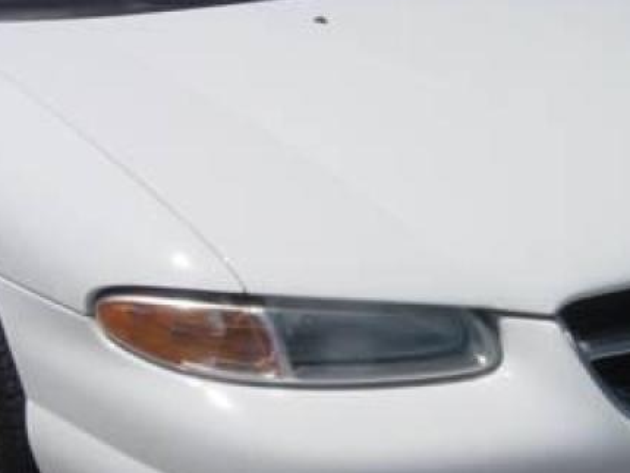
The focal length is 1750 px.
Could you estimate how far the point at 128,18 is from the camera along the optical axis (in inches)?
131

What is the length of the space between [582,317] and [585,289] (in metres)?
0.05

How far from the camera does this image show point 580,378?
8.36 ft

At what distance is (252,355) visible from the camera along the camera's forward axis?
254cm

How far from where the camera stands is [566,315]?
2.59m

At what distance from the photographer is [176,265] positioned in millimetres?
2581

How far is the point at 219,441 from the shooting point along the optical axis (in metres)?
2.49

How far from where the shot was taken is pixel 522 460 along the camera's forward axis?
248cm

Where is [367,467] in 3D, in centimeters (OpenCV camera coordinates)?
(7, 32, 245)

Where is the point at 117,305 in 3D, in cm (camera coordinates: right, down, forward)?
(-29, 10, 260)

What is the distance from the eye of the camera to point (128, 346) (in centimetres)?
259

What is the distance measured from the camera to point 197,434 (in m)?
2.50

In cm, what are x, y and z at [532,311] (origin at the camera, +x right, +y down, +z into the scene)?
(32, 11, 256)
